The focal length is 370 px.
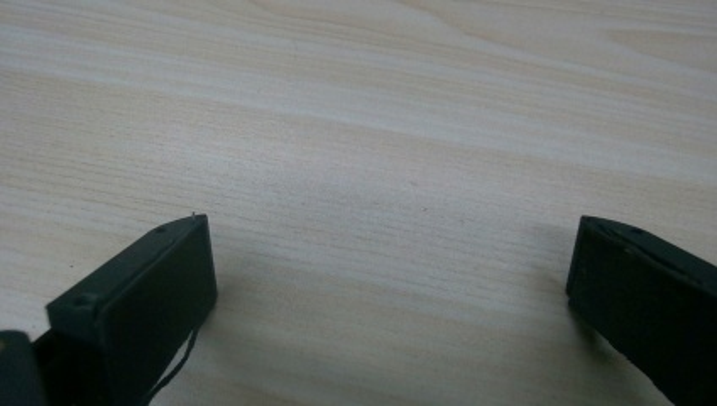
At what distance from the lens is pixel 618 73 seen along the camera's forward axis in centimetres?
13.8

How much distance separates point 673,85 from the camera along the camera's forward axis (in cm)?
13.5

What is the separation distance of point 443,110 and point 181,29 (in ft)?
0.356

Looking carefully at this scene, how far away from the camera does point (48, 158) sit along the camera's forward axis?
11.8cm

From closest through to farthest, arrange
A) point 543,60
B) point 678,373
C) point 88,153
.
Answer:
1. point 678,373
2. point 88,153
3. point 543,60

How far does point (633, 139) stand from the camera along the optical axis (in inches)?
4.89

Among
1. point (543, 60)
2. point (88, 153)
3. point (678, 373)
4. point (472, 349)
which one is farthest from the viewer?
point (543, 60)

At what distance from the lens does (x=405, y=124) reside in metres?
0.126

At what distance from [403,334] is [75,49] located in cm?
15.9

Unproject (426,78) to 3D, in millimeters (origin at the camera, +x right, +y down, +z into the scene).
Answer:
(25, -46, 135)

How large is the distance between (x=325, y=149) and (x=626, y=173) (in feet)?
0.321

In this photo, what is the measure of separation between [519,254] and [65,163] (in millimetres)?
144

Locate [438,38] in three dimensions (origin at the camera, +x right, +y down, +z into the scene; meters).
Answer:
(0.032, -0.065, 0.145)

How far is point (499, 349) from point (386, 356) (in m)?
0.029

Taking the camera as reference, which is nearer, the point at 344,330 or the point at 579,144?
the point at 344,330

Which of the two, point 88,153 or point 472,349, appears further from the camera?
point 88,153

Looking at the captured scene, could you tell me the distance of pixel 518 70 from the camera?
138 mm

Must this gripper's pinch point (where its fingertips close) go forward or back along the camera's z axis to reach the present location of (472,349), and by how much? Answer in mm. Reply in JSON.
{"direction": "back", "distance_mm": 18}

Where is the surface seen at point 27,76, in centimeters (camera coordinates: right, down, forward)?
(-12.1, -4.6, 13.4)

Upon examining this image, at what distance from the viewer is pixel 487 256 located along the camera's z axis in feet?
0.345

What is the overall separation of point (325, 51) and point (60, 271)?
112mm

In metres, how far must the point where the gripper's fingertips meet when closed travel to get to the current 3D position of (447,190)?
0.022

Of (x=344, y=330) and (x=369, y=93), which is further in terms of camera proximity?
(x=369, y=93)

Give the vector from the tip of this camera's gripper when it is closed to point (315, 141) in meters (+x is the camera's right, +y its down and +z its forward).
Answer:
(-0.023, -0.027, 0.010)

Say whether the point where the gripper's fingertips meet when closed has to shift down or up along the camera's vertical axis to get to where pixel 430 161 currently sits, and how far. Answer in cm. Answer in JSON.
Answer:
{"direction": "up", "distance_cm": 2.0}

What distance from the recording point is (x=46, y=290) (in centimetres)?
9.9

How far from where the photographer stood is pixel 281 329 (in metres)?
0.096
